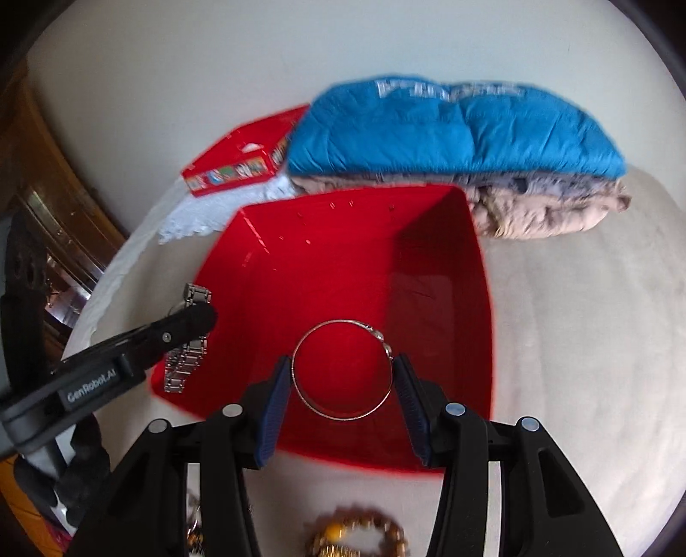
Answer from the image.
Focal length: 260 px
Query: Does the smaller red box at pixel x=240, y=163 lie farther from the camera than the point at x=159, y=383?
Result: Yes
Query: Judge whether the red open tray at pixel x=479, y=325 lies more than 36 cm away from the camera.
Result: No
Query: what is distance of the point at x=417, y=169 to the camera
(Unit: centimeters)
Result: Depth: 27 cm.
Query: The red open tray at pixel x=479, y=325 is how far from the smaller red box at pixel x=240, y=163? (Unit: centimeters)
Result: That's roughly 43 cm.
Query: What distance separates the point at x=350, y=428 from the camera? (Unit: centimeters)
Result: Close to 19 cm.
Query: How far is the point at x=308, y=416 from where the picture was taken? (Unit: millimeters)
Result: The depth is 198 mm.
